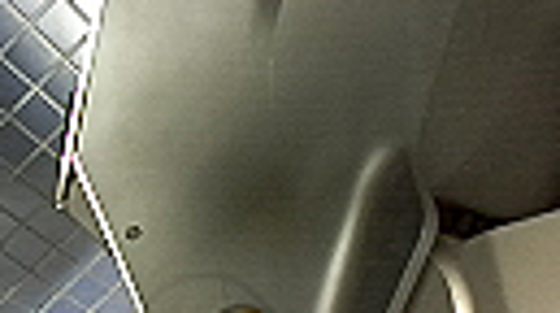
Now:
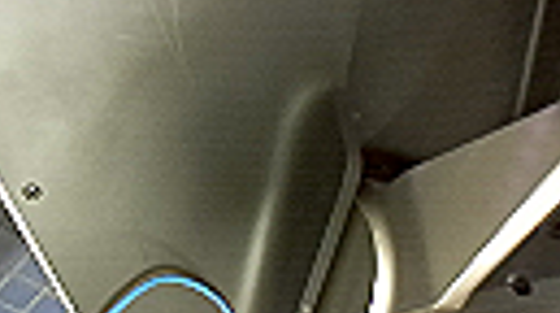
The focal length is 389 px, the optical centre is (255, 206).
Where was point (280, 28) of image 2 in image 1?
[361, 91]
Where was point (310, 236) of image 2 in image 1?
[383, 285]
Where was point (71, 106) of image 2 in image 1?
[175, 158]
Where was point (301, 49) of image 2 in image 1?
[379, 111]
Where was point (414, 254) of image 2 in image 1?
[495, 312]
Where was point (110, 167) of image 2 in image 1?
[203, 213]
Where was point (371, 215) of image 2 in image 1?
[446, 270]
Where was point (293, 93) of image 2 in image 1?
[369, 150]
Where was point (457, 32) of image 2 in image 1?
[517, 92]
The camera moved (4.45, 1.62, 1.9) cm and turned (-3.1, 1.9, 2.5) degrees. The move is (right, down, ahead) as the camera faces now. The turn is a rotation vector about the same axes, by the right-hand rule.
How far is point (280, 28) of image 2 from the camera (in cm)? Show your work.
Same point in image 1: (361, 91)
Lens distortion: small
Corrected for the turn = (361, 91) rotated by (3.1, -1.9, -2.5) degrees = (343, 64)
Parallax in x = 343 − 280 = 63 px
Pixels from centre = 343 − 255 = 88 px
Depth = (focal length × move right − pixels from centre × move ahead) / parallax = (389 × 4.45 − 88 × 1.9) / 63 = (1731.05 − 167.2) / 63 = 1563.85 / 63 = 24.8 cm
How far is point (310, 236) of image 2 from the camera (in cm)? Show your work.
Same point in image 1: (383, 285)
Lens distortion: small
Corrected for the turn = (383, 285) rotated by (3.1, -1.9, -2.5) degrees = (371, 257)
Parallax in x = 371 − 310 = 61 px
Pixels from centre = 371 − 255 = 116 px
Depth = (focal length × move right − pixels from centre × move ahead) / parallax = (389 × 4.45 − 116 × 1.9) / 61 = (1731.05 − 220.4) / 61 = 1510.65 / 61 = 24.8 cm
